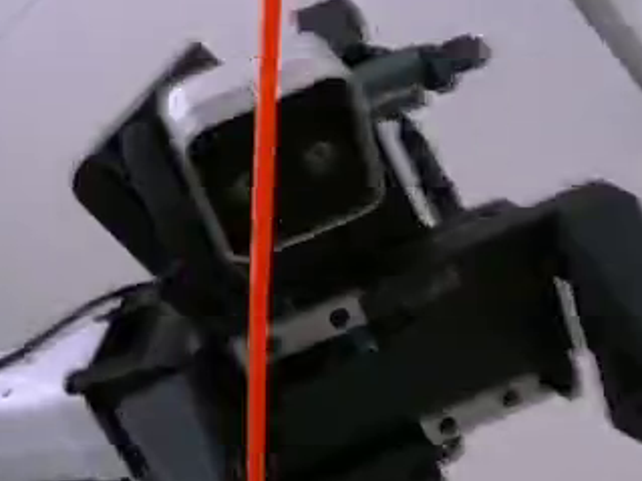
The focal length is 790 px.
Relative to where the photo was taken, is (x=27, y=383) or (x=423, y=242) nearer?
(x=423, y=242)

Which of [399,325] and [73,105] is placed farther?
[73,105]

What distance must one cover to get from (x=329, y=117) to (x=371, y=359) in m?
0.071

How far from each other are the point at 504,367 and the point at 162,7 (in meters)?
0.697

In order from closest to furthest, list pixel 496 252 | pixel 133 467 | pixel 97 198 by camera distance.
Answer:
pixel 496 252, pixel 97 198, pixel 133 467

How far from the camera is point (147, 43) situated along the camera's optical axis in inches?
32.72

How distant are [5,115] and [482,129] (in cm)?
53.1

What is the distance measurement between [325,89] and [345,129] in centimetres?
1.1

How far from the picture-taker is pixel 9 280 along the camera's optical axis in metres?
0.870

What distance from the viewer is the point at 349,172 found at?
190 mm

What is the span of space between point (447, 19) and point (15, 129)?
19.13 inches

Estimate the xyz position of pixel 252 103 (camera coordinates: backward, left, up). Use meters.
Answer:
(-0.175, 0.015, 0.030)

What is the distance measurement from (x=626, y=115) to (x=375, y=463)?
2.752ft

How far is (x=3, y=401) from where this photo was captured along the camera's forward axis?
1.067 feet

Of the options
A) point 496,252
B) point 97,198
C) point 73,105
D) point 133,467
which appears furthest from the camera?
point 73,105

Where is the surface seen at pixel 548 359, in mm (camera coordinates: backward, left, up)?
(-227, -63, -33)

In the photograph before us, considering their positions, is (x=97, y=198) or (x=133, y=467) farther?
(x=133, y=467)

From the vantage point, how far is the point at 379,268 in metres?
0.219

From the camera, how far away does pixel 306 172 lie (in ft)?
0.614

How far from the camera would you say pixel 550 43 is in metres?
0.914

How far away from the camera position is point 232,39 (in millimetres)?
846

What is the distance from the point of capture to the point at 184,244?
0.270 metres

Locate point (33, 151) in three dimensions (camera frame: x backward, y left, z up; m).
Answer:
(-0.838, 0.314, 0.097)
